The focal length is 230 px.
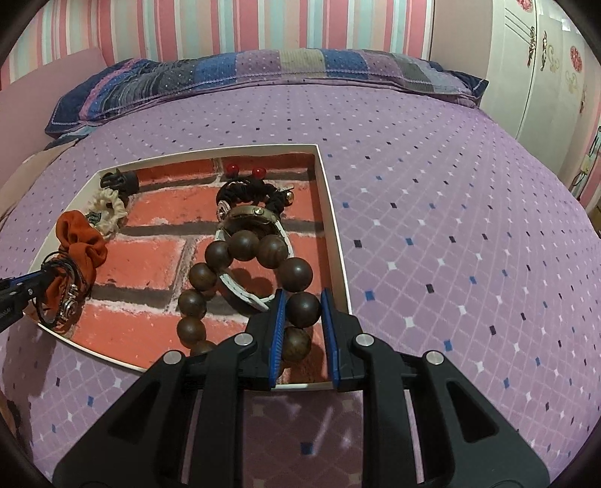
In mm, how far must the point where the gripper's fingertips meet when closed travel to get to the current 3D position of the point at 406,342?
80

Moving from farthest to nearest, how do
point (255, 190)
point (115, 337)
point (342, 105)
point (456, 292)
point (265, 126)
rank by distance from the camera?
point (342, 105), point (265, 126), point (255, 190), point (456, 292), point (115, 337)

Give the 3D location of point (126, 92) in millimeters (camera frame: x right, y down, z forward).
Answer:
(-744, -626, 630)

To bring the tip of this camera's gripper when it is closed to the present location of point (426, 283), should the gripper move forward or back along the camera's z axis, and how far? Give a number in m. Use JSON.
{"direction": "forward", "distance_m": 0.038}

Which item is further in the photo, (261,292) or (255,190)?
(255,190)

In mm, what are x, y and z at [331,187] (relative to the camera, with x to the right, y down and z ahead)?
(35, -56, 249)

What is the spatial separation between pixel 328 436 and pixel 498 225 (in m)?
0.293

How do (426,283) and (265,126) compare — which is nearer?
(426,283)

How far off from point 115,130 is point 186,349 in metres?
0.771

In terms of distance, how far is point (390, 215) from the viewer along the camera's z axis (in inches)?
8.71

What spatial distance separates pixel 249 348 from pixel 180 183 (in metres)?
0.250

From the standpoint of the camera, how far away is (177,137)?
1.204 feet

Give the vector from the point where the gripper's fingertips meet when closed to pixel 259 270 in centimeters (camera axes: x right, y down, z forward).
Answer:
(-3.2, -1.2, 4.6)

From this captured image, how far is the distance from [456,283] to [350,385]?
158 mm

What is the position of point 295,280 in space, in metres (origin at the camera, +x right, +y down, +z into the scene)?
(-0.002, 0.021, 0.120)

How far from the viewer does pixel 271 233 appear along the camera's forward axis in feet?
0.534

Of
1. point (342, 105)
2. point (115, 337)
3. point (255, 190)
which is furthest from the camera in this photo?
point (342, 105)

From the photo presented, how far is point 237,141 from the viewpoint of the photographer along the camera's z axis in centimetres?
32.9

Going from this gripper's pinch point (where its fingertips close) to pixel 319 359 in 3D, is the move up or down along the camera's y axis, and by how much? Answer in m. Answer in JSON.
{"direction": "down", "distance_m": 0.038}

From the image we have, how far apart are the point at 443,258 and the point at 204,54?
5.260ft

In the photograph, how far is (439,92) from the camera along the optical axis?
0.728m

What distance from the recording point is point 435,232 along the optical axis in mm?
205

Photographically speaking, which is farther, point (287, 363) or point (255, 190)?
point (255, 190)

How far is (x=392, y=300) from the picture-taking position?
0.519 feet

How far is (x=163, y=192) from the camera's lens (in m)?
0.246

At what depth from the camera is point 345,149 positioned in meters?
0.314

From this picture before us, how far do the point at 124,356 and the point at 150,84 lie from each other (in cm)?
100.3
